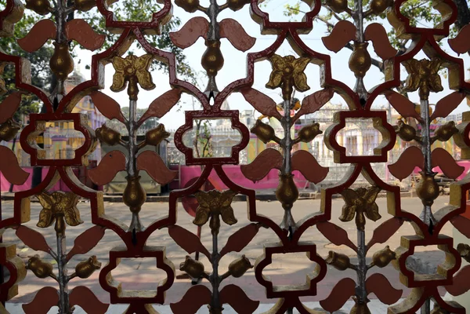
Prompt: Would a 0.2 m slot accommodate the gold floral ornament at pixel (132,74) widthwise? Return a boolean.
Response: True

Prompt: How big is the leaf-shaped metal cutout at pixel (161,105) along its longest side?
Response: Around 0.095 m

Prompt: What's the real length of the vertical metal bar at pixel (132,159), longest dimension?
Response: Around 0.262 m

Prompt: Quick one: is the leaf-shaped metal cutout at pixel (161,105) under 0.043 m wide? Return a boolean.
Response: True

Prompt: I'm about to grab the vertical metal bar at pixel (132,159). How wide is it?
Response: Around 0.014 m

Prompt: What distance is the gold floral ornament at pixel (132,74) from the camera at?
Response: Around 1.016 m

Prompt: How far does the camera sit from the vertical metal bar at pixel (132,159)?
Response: Around 1.021 m

